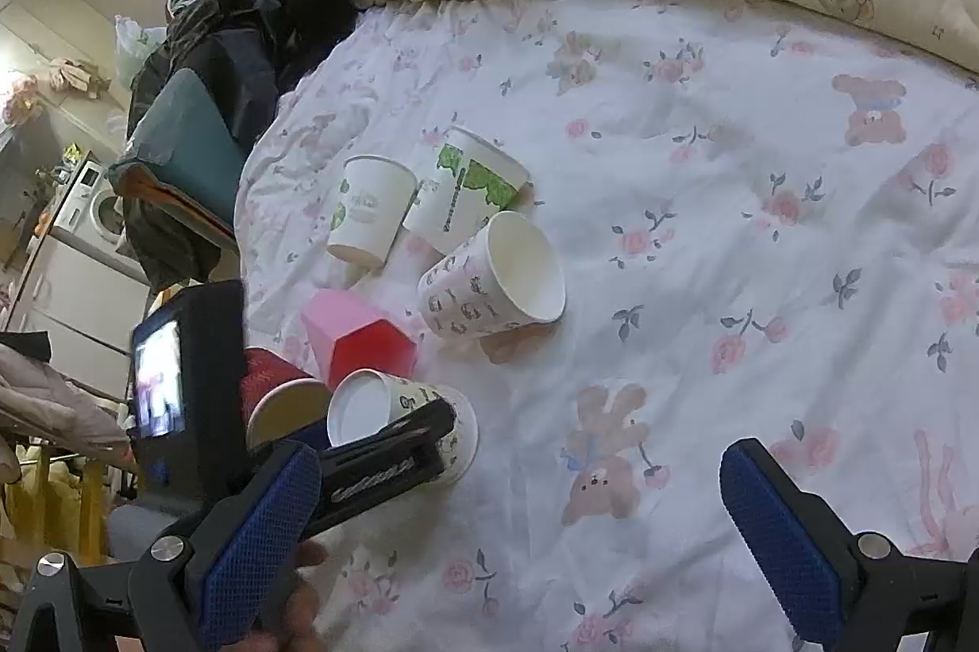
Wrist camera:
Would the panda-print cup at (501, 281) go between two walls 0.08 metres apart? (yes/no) yes
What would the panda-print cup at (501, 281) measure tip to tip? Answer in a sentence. It's 0.090 metres long.
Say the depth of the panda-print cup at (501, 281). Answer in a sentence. I'd say 0.258 metres.
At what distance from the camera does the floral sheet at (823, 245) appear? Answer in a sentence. The floral sheet at (823, 245) sits about 0.225 metres away.
